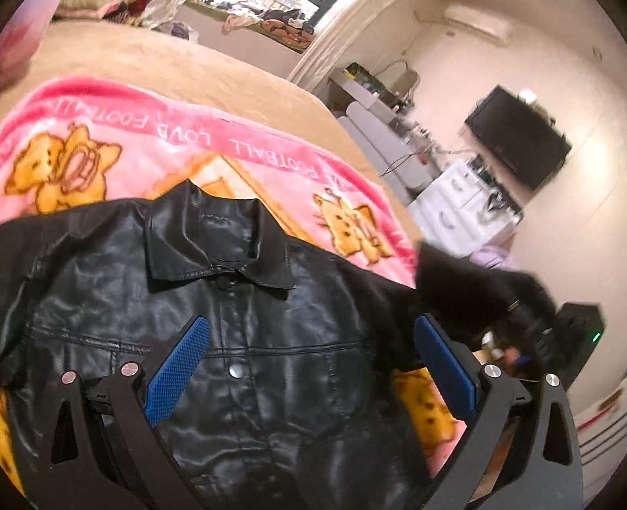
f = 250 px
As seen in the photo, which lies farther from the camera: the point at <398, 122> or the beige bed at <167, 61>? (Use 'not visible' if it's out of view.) point at <398, 122>
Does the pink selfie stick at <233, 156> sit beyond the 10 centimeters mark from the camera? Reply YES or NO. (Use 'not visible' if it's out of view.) not visible
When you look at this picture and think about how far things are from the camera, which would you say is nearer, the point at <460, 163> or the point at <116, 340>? point at <116, 340>
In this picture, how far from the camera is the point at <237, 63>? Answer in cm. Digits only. 100.3
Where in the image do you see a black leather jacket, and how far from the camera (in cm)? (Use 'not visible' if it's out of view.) <245, 249>, 31.3 centimeters
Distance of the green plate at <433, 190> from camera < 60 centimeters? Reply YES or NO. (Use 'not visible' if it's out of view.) not visible
